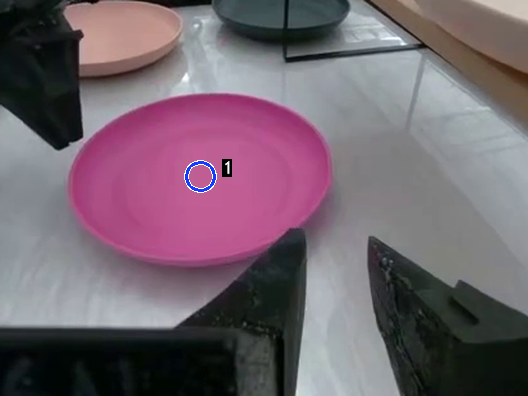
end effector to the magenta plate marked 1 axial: 0.22 metres
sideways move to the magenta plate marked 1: left 0.09 metres
